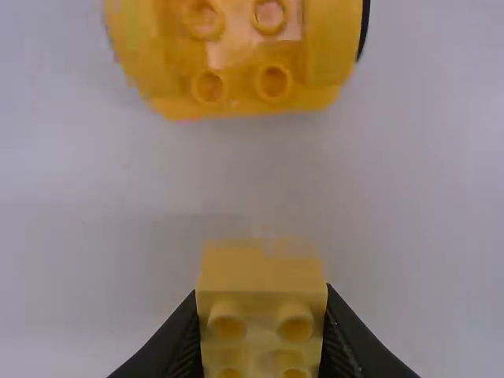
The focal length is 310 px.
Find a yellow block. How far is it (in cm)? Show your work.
Pixel: (261, 276)
Edges: (197, 307), (325, 307)
Span in the image = 325 - 197 = 128 px
True span ≈ 3.3 cm
Distance = focal length × true span / span in the image = 310 × 3.3 / 128 = 8.0 cm
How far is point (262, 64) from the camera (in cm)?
7.5
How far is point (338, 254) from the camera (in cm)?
11.7
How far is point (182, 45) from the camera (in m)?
0.073
